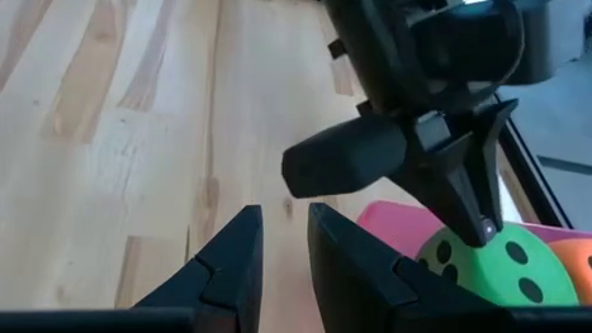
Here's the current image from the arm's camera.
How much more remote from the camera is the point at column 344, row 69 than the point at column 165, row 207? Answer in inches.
By about 7.9 inches.
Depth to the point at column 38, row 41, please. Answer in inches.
15.1 inches, roughly.
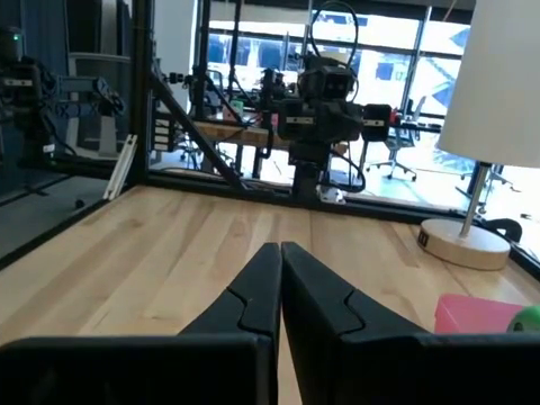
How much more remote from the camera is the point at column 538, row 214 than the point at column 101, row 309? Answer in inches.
By about 134.5 inches.
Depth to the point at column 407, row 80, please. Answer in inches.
170.7 inches, roughly.
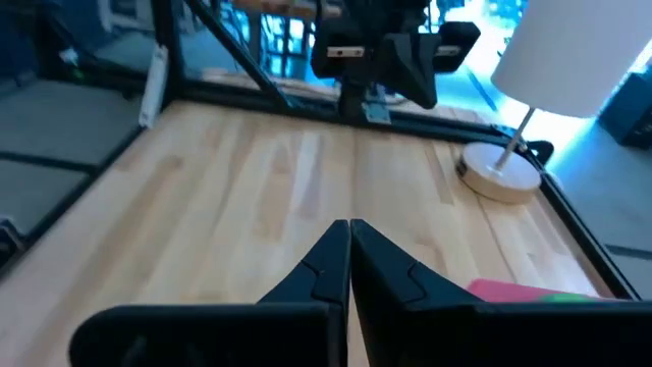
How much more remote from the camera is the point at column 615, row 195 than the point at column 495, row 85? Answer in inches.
By about 68.1 inches.
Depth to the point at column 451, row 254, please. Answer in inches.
18.0 inches, roughly.
